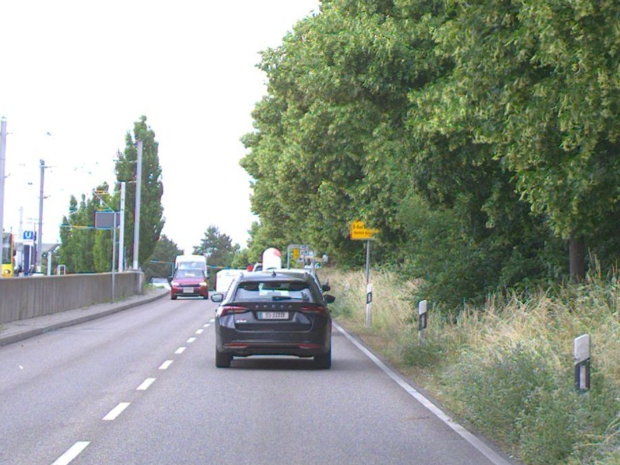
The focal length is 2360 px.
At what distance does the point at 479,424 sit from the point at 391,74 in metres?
12.5

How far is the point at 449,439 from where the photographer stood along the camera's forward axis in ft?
69.8

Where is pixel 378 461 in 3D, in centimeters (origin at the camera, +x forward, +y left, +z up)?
(1875, -54, -181)

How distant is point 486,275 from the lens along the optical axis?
43116 mm

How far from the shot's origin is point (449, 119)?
3273 cm

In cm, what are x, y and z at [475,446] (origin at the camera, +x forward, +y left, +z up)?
(2040, -143, -185)

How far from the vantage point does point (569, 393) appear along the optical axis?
805 inches

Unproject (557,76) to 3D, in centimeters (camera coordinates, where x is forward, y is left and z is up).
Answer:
(1994, -209, 131)

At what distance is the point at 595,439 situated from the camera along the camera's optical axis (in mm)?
15712

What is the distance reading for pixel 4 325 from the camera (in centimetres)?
4741

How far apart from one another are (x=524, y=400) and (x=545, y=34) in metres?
3.46

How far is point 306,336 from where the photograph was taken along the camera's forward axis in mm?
34319

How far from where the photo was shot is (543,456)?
18.1 m

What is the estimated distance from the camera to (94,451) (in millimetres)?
19365
